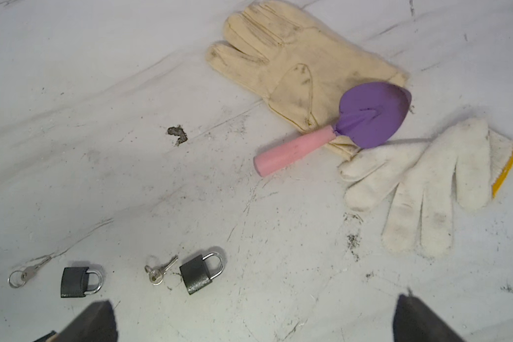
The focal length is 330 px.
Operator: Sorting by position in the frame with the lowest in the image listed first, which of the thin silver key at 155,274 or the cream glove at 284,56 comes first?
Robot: The thin silver key
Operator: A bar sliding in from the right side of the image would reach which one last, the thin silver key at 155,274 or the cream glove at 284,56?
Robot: The thin silver key
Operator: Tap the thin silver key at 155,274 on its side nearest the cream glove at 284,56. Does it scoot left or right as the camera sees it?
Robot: Left
